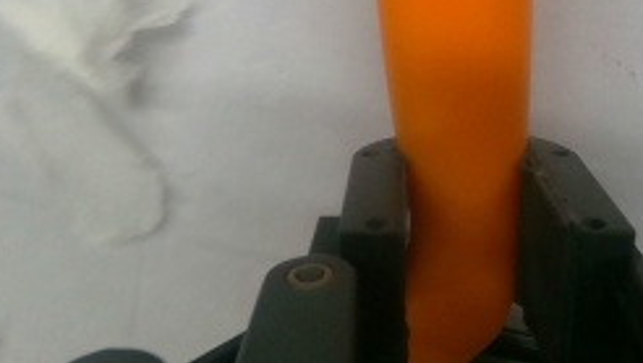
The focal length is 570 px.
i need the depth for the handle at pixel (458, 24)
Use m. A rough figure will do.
0.08
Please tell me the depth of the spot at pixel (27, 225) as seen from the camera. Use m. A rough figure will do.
0.16
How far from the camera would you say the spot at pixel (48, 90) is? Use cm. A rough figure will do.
16
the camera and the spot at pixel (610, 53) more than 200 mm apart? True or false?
false
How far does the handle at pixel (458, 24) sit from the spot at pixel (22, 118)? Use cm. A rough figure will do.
13
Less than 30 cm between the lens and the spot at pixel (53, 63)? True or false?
true
